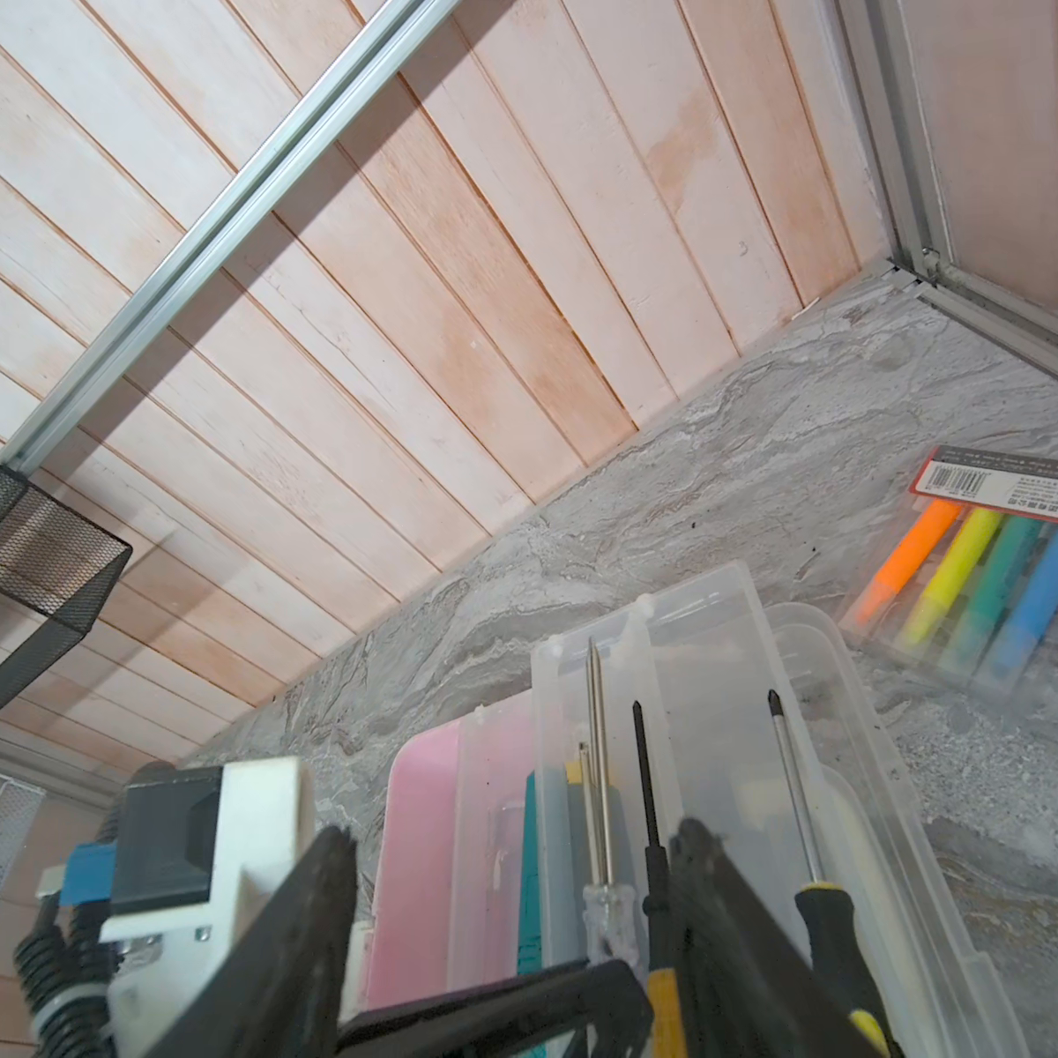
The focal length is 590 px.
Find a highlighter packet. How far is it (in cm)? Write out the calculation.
Pixel: (979, 563)
Edges: (933, 674), (1026, 455)
Apparent size = √((1026 - 933)² + (674 - 455)²) = 238 px
Real size ≈ 13.4 cm
Distance = focal length · real size / apparent size = 590 · 13.4 / 238 = 33.2 cm
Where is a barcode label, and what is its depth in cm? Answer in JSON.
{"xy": [1055, 490], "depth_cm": 32.2}
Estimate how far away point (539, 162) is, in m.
0.484
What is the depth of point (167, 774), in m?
0.161
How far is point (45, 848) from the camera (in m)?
0.810
